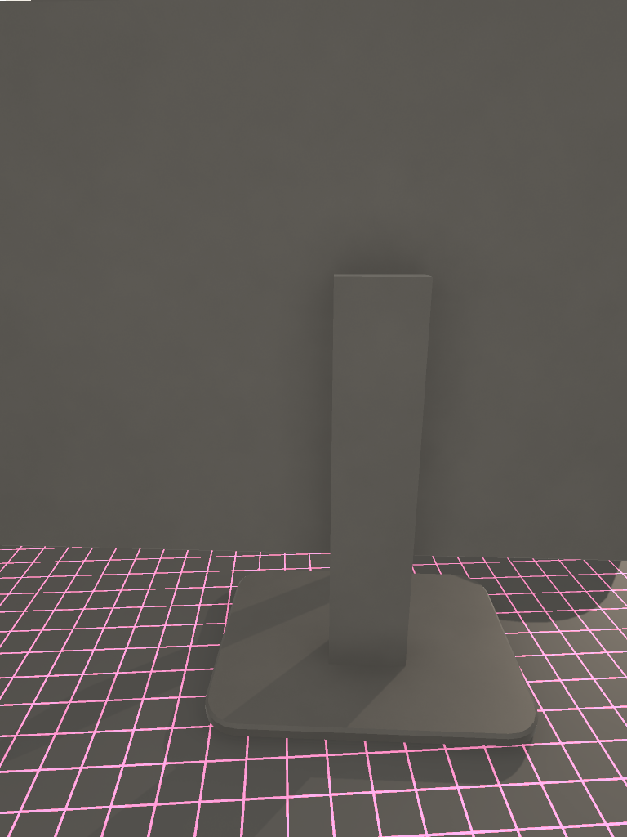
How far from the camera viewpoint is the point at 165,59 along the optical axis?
0.292 m

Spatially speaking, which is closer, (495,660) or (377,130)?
(377,130)

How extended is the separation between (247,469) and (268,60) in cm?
24.3

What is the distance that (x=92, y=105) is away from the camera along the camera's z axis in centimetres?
30.0

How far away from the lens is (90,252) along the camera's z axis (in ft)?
1.069

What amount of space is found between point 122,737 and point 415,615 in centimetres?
22.9

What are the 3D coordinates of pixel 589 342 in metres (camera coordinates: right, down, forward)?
(0.171, -0.047, 0.330)

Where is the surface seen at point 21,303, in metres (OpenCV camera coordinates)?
(-0.185, -0.073, 0.338)

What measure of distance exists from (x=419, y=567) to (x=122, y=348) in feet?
1.116

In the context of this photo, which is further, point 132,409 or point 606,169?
point 132,409

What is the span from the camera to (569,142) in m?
0.296

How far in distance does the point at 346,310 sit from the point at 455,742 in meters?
0.273

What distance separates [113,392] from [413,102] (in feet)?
0.825

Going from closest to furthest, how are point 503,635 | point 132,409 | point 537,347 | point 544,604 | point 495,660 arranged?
point 537,347
point 132,409
point 495,660
point 503,635
point 544,604

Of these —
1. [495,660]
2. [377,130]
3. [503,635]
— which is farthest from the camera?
[503,635]

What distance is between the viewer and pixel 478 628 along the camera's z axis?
41.9 centimetres

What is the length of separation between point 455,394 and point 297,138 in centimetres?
18.0

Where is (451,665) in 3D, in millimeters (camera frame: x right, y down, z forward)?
(99, 177, 383)

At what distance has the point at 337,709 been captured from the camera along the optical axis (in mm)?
348

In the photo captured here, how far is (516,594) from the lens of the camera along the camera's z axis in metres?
0.476

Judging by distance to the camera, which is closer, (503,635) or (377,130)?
(377,130)

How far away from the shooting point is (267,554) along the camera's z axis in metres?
0.536

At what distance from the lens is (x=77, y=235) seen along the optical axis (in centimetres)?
32.3
